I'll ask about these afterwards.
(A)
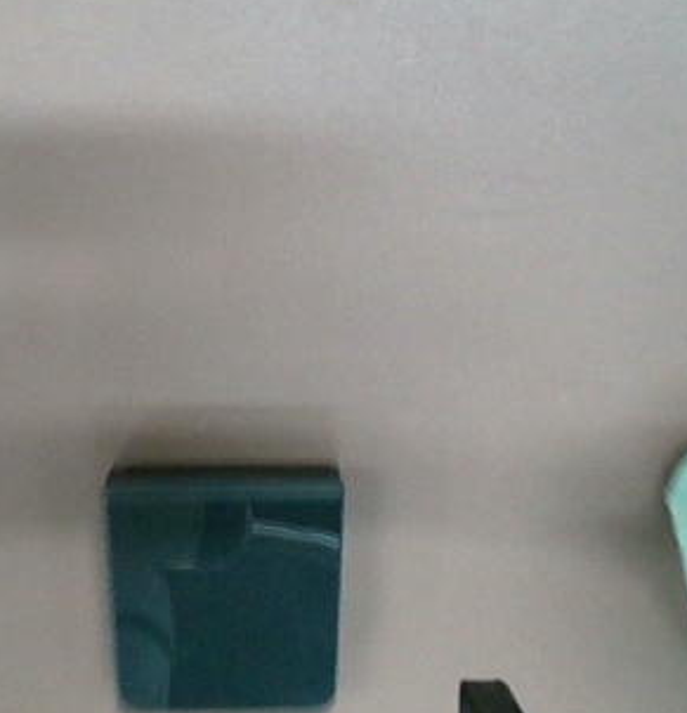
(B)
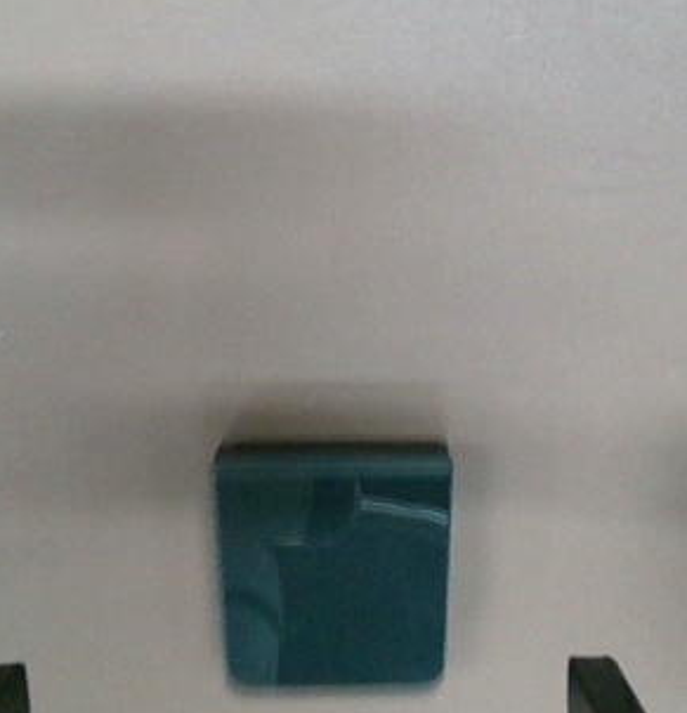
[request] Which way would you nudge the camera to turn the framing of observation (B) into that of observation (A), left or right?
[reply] right
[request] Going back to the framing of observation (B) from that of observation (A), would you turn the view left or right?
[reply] left
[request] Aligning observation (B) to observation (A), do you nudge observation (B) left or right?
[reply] left
